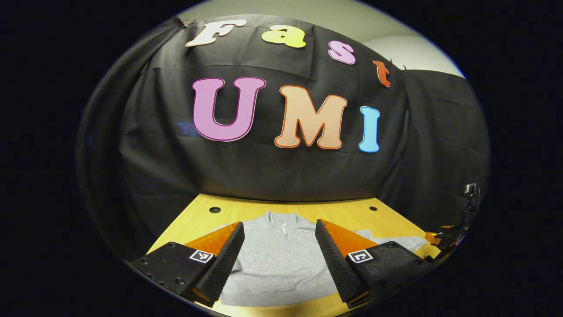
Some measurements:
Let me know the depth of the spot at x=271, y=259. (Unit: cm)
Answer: Around 30.1 cm.
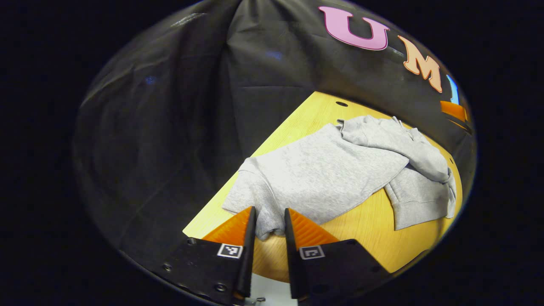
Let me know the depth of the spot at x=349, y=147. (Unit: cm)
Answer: Around 21.3 cm.
